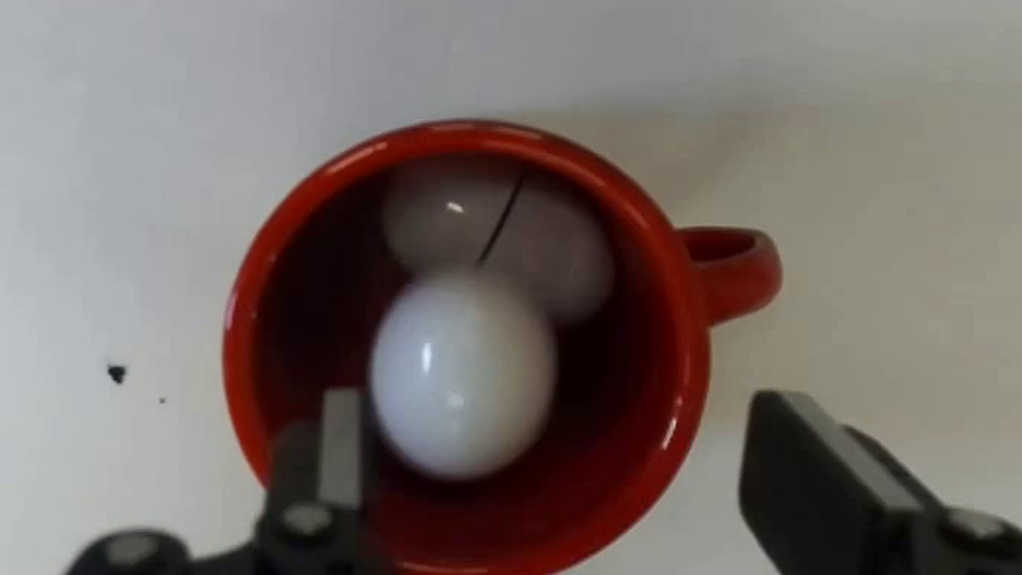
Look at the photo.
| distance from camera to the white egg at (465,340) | 0.223 m |
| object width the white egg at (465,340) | 0.039 m |
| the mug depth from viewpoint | 0.224 m |
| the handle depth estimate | 0.225 m |
